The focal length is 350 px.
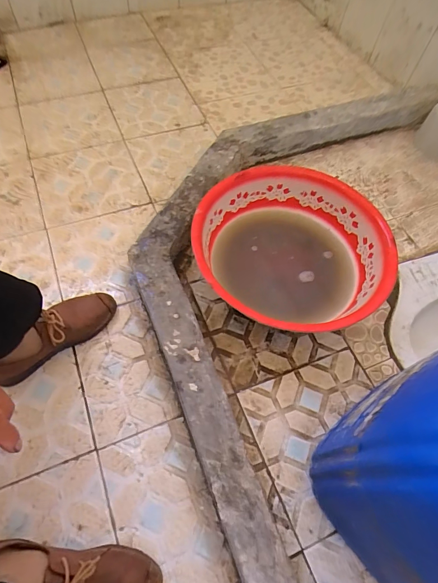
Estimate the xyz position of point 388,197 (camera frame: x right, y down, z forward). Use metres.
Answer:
(0.440, -0.243, 0.894)

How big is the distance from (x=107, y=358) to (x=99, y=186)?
460 mm

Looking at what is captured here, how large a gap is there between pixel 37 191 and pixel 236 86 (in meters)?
0.707

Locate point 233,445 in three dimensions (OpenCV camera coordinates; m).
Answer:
(0.021, 0.228, 0.513)

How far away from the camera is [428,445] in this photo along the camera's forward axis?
27.5 centimetres

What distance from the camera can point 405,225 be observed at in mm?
854

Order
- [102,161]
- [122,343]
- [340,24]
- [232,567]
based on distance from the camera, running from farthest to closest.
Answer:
1. [340,24]
2. [102,161]
3. [122,343]
4. [232,567]

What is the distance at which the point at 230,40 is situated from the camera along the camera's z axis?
1.140 m

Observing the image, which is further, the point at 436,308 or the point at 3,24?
the point at 3,24

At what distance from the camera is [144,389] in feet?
2.046

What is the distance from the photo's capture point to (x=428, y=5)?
95.9 centimetres

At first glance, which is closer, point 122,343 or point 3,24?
point 122,343

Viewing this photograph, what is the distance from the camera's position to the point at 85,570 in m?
0.428

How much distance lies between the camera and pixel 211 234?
0.738 meters

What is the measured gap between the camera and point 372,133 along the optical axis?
101.0 centimetres

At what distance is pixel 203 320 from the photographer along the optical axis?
694mm

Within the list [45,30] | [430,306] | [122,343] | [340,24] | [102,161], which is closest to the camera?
[122,343]

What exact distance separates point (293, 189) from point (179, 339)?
1.425ft

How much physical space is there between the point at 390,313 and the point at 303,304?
199 millimetres

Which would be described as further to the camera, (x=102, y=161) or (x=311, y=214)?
(x=102, y=161)

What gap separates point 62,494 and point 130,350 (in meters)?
0.249

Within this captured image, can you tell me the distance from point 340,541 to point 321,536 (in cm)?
2.9

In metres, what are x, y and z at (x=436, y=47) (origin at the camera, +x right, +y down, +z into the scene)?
(0.637, -0.716, 1.014)
